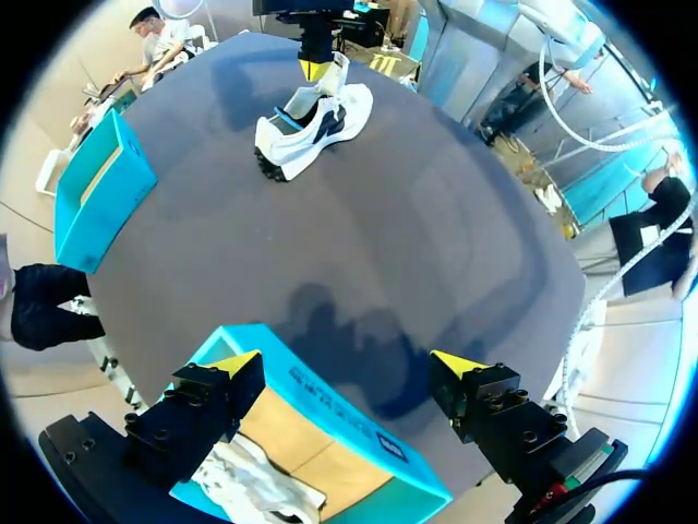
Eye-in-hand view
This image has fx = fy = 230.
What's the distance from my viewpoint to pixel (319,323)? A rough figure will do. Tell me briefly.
The estimated depth of pixel (319,323) from the camera is 34 cm.

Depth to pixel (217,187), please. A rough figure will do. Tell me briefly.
The depth of pixel (217,187) is 37 cm.

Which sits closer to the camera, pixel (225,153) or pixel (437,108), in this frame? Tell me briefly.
Out of pixel (225,153) and pixel (437,108), closest to the camera is pixel (225,153).

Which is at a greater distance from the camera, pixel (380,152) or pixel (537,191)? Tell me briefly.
Of pixel (380,152) and pixel (537,191), the one farther from the camera is pixel (537,191).

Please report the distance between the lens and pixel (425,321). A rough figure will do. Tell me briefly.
From where the picture was taken, pixel (425,321) is about 35 cm away.

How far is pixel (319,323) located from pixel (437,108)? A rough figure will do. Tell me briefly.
The estimated distance from pixel (437,108) to pixel (319,323) is 59 cm.

